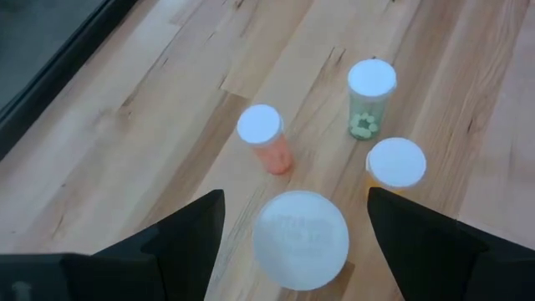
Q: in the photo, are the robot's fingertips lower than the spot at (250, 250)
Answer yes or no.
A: No.
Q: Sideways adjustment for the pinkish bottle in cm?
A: 1.5 cm left.
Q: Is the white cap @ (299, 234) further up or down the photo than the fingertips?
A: Down.
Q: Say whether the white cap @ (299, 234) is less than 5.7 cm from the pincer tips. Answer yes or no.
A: Yes.
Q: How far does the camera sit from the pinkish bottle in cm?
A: 16.0 cm.
